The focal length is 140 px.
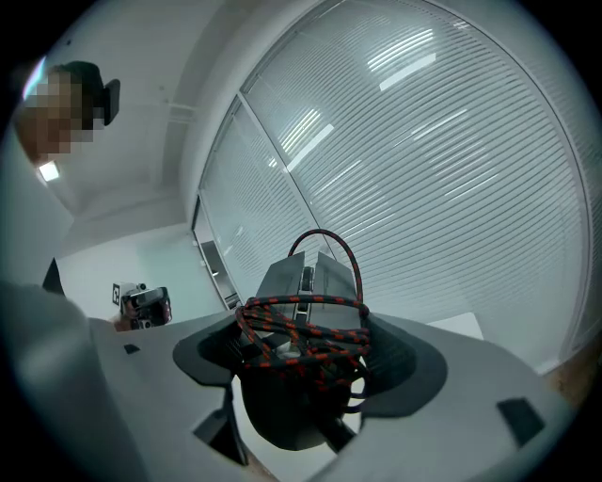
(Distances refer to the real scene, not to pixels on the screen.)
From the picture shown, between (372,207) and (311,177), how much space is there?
11.53 inches

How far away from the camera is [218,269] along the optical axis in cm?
280.6

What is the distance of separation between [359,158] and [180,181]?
2961 millimetres

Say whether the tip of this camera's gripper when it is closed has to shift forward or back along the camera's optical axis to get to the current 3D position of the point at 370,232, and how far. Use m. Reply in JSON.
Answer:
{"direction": "forward", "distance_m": 0.409}

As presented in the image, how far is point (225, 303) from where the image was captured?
2102 mm

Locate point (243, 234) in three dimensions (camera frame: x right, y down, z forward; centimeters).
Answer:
(-46.3, -3.9, 107.4)

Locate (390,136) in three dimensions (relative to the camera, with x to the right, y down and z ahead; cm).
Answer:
(31.1, -36.2, 38.1)

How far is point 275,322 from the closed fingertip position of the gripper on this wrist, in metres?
0.03

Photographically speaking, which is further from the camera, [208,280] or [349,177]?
[208,280]

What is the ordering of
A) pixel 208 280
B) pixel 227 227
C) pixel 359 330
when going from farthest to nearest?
pixel 208 280 > pixel 227 227 > pixel 359 330

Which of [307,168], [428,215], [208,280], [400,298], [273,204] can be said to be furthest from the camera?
[208,280]

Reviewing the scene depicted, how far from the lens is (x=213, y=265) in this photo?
273.9 centimetres

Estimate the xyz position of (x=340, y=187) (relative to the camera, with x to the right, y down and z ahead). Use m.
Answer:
(0.158, -0.209, 0.542)

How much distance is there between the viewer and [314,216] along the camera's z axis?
2.120 ft

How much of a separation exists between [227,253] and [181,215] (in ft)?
5.59

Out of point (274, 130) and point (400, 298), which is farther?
point (274, 130)

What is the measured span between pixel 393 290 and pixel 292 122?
2.946ft

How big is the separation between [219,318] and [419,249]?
58.2 centimetres

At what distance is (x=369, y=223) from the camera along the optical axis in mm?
510

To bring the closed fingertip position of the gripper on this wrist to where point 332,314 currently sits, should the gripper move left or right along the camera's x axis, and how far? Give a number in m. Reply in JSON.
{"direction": "right", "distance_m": 0.028}

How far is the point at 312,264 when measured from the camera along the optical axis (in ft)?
2.36

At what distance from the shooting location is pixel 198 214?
182.8cm

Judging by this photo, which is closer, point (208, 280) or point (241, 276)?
point (241, 276)

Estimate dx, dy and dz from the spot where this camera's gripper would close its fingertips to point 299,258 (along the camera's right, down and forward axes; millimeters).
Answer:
(5, -36, 18)

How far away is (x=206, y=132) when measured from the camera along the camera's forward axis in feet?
3.53

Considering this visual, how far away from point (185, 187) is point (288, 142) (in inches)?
83.41

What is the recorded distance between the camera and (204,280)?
2.02 metres
